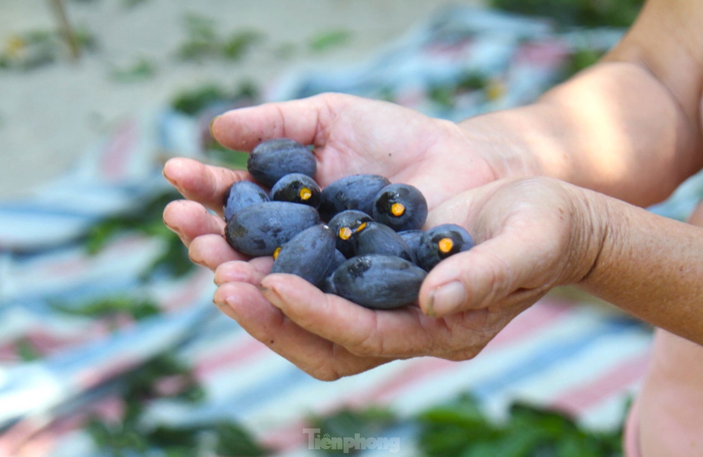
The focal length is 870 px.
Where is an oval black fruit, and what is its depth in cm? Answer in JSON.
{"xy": [378, 281], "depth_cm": 35.5}
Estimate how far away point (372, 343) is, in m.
0.345
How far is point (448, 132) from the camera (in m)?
0.468
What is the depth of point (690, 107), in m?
0.472
